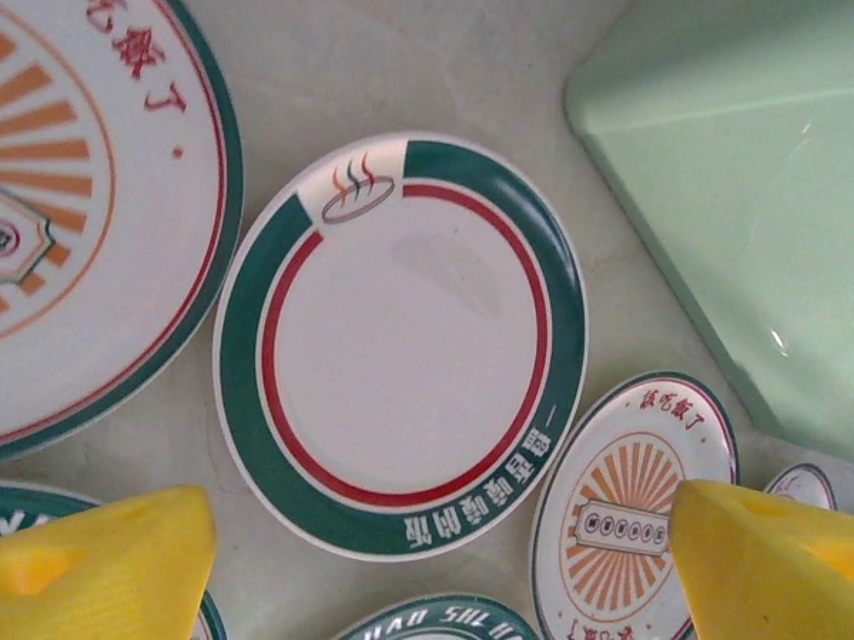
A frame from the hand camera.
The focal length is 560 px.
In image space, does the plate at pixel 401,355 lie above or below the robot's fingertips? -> above
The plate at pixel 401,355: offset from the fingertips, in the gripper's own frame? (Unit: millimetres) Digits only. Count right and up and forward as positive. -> -16, -61, 149
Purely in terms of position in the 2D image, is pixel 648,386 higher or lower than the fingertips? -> higher
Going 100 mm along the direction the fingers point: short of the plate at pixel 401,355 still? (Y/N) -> Y
